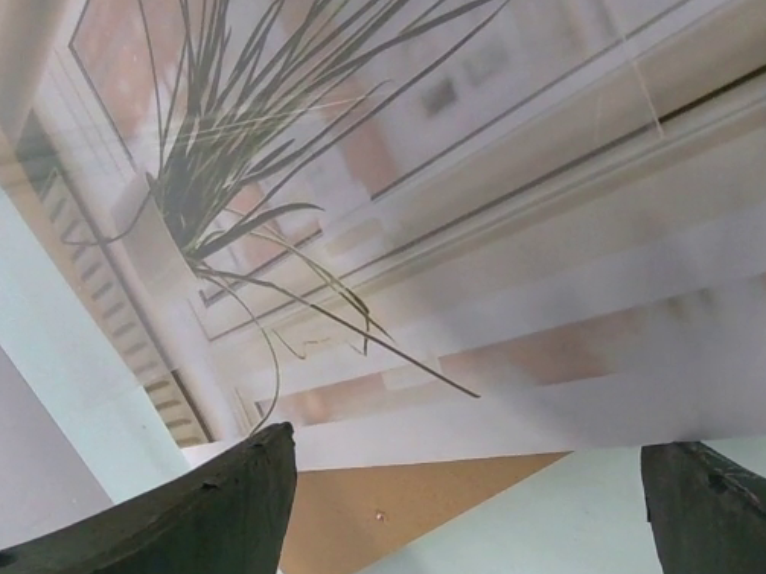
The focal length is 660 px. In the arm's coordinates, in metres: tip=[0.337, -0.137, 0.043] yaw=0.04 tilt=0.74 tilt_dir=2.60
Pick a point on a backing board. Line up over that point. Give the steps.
Backing board: pixel (387, 521)
Going straight down, the gripper lands at: (516, 400)
Error right in the image ≈ -0.057 m
Error up in the image ≈ -0.075 m
Image right, in the arm's axes = (cos(yaw), sin(yaw)) = (cos(0.04), sin(0.04)) = (0.999, 0.040)
Image up, in the arm's axes = (-sin(yaw), cos(yaw)) = (-0.040, 0.999)
Move = error right · image right + error up · image up = -0.057 · (0.999, 0.040) + (-0.075) · (-0.040, 0.999) = (-0.054, -0.077) m
Goal = tip + move = (0.337, -0.137) + (-0.054, -0.077) = (0.283, -0.214) m
Length of the move = √((-0.054)² + (-0.077)²) = 0.094 m
Lined up to begin with (within 0.02 m)? 0.094 ≥ 0.02, so no
